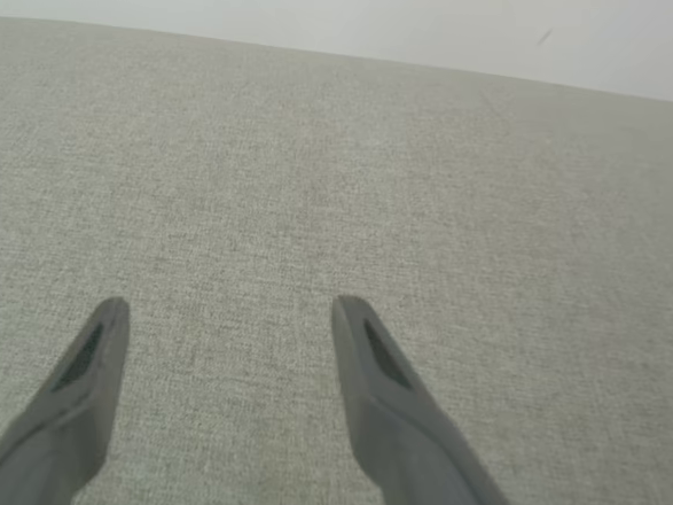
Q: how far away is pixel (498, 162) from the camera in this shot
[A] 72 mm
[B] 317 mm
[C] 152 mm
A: B
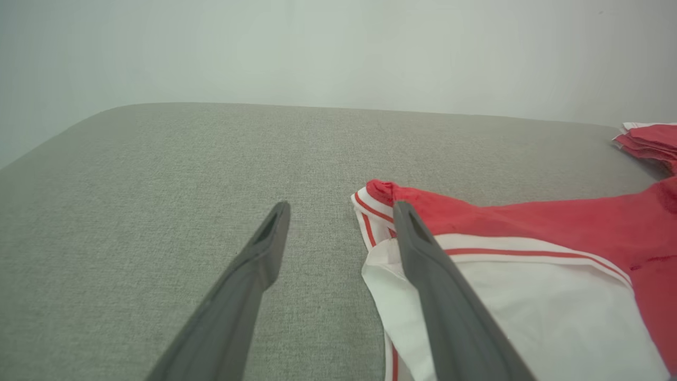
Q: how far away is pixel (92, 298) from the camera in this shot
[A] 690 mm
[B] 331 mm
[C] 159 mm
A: C
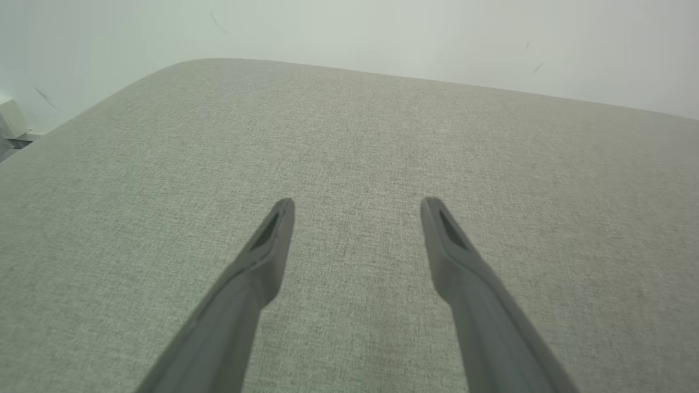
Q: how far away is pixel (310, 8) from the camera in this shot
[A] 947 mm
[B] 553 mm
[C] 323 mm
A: B
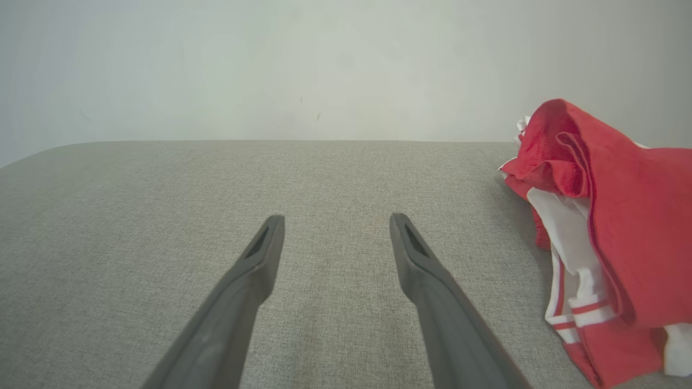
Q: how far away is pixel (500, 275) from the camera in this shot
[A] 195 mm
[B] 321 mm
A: A
